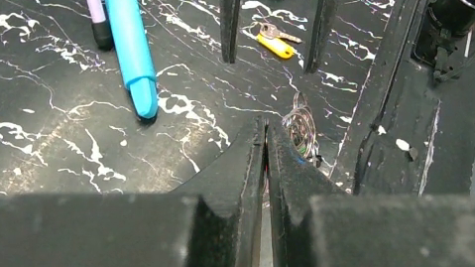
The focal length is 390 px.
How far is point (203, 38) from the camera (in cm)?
45.9
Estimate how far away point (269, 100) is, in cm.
43.4
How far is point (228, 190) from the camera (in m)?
0.08
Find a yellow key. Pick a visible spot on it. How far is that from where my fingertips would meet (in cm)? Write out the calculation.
Where the fingertips would meet: at (265, 127), depth ≈ 14.9 cm
Yellow key: at (276, 46), depth ≈ 47.1 cm
Forward = object depth − fingertip depth = 47.1 − 14.9 = 32.2 cm
Right of the fingertips ≈ 0.9 cm
Down from the fingertips ≈ -5.9 cm
Total distance = √(forward² + right² + down²) = √(32.2² + 0.9² + (-5.9)²) = 32.7 cm
